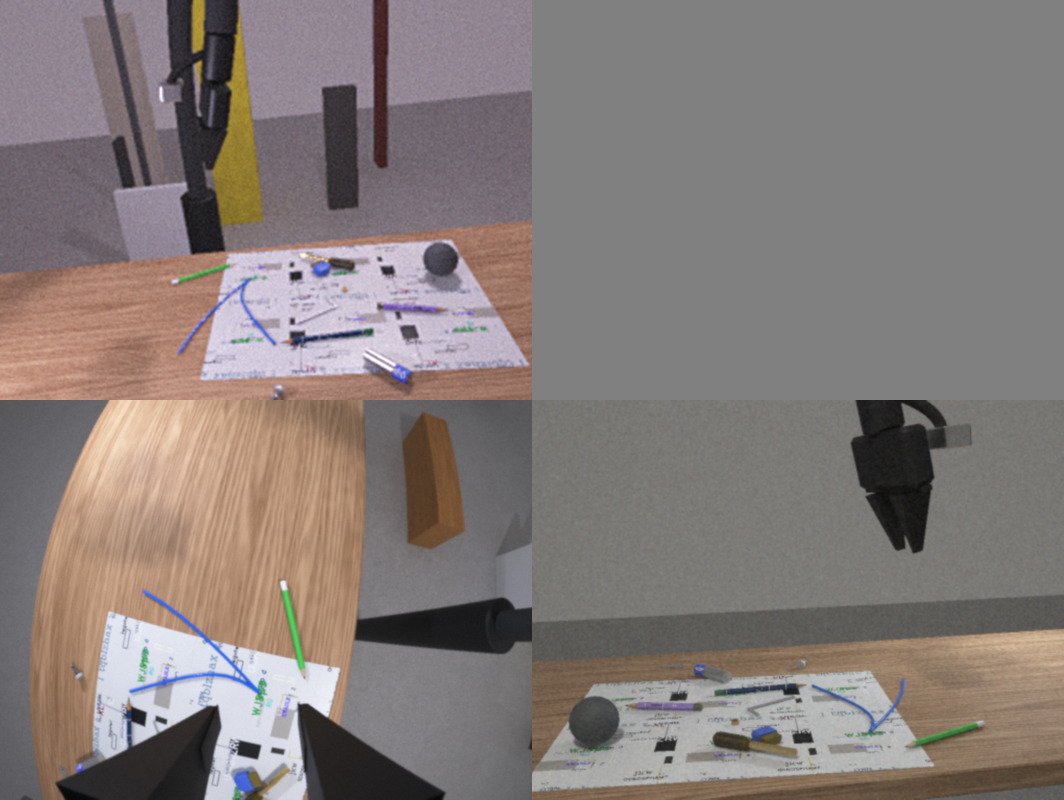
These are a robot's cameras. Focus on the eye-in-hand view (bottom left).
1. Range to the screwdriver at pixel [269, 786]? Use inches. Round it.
Depth: 12 in.
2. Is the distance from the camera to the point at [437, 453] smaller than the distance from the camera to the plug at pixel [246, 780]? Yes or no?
no
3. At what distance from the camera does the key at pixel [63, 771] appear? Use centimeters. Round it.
I'd say 31 cm.
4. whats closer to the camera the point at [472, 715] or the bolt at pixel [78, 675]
The nearer one is the bolt at pixel [78, 675].
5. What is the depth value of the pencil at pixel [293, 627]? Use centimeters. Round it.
Approximately 32 cm.
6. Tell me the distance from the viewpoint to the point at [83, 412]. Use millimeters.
The point at [83, 412] sits about 1401 mm away.
